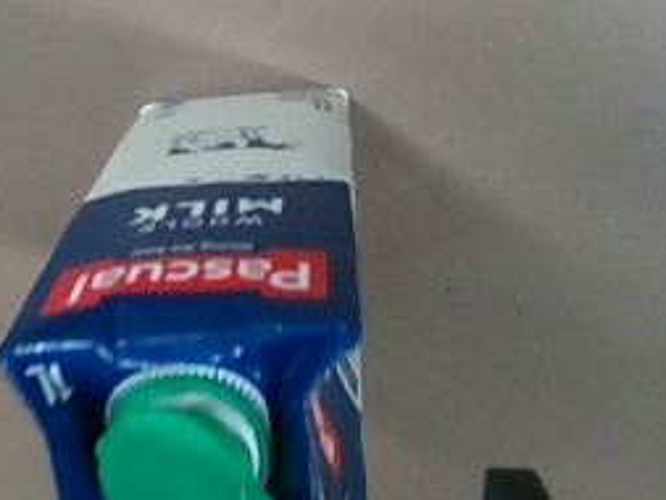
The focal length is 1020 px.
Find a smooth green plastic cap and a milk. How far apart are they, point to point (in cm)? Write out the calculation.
Smooth green plastic cap: at (180, 469), depth ≈ 17.6 cm
Milk: at (214, 390), depth ≈ 18.1 cm
Difference in the image plane ≈ 1.4 cm
Depth difference = 18.1 - 17.6 = 0.5 cm
Straight-line distance = √(difference in the image plane² + depth difference²) = √(1.4² + 0.5²) = 1.5 cm
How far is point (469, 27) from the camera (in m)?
0.357
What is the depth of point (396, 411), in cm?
39.8
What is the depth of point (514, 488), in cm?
14.1
